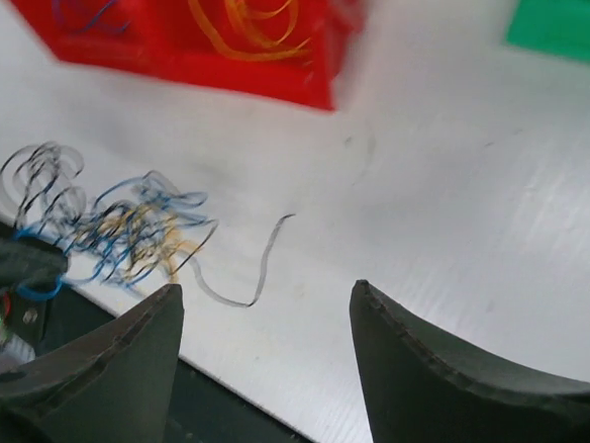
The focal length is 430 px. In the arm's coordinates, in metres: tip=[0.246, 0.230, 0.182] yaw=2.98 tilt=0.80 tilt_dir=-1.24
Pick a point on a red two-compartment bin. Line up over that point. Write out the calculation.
Red two-compartment bin: pixel (259, 42)
Where the gripper would land: (373, 217)
Gap right in the image ≈ -0.082 m
Gap up in the image ≈ 0.118 m
Image right, in the arm's axes = (cos(yaw), sin(yaw)) = (cos(2.98), sin(2.98)) = (-0.987, 0.161)
Image up, in the arm's axes = (-sin(yaw), cos(yaw)) = (-0.161, -0.987)
Move = gap right · image right + gap up · image up = -0.082 · (-0.987, 0.161) + 0.118 · (-0.161, -0.987) = (0.062, -0.130) m
Target = tip + move = (0.246, 0.230) + (0.062, -0.130) = (0.308, 0.100) m
Distance to move = √(0.062² + (-0.130)²) = 0.144 m
Lined up already (within 0.02 m)? 0.144 ≥ 0.02, so no
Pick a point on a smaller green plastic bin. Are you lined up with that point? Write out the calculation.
Smaller green plastic bin: pixel (589, 26)
Where the gripper would land: (373, 217)
Gap right in the image ≈ 0.104 m
Gap up in the image ≈ 0.101 m
Image right, in the arm's axes = (cos(yaw), sin(yaw)) = (cos(2.98), sin(2.98)) = (-0.987, 0.161)
Image up, in the arm's axes = (-sin(yaw), cos(yaw)) = (-0.161, -0.987)
Move = gap right · image right + gap up · image up = 0.104 · (-0.987, 0.161) + 0.101 · (-0.161, -0.987) = (-0.119, -0.083) m
Target = tip + move = (0.246, 0.230) + (-0.119, -0.083) = (0.127, 0.147) m
Distance to move = √((-0.119)² + (-0.083)²) = 0.145 m
Lined up (within 0.02 m)? 0.145 ≥ 0.02, so no
